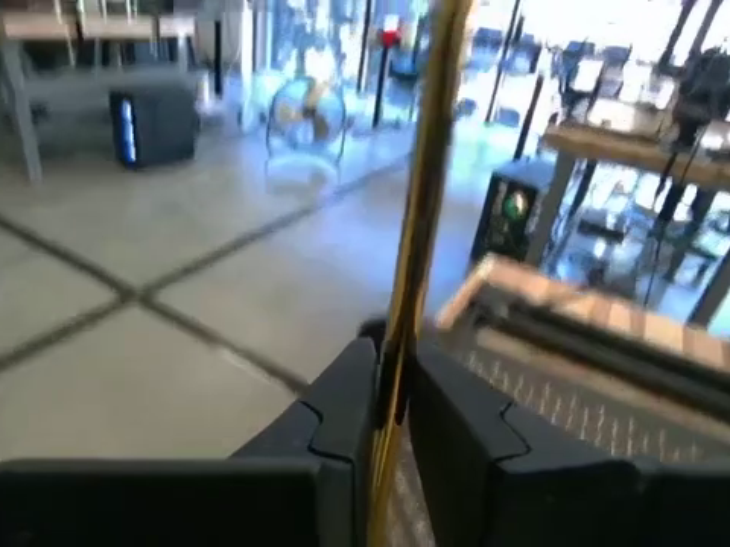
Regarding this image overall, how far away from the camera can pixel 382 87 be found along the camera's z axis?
4079 millimetres

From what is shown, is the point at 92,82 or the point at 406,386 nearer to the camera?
the point at 406,386

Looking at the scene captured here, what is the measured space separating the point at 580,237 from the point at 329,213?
1399mm

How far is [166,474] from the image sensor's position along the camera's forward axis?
3.4 cm

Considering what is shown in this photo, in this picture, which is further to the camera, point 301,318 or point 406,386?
point 301,318

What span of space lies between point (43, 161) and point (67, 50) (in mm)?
740

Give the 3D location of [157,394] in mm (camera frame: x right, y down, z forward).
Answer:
(-675, 393, 1565)

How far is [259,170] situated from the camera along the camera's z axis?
3521mm

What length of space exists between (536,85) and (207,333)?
2974 mm

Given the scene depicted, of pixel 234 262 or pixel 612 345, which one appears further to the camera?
pixel 234 262

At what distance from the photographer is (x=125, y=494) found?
0.035 metres

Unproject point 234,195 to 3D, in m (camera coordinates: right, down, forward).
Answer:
(-0.822, -0.492, 3.082)

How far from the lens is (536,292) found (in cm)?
67.6

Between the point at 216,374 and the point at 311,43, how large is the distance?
3533 mm

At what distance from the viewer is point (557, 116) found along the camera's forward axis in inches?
69.74

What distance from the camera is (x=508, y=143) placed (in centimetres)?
422.2

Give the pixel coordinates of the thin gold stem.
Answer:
(393, 398)

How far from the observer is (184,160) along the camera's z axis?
347.9 centimetres
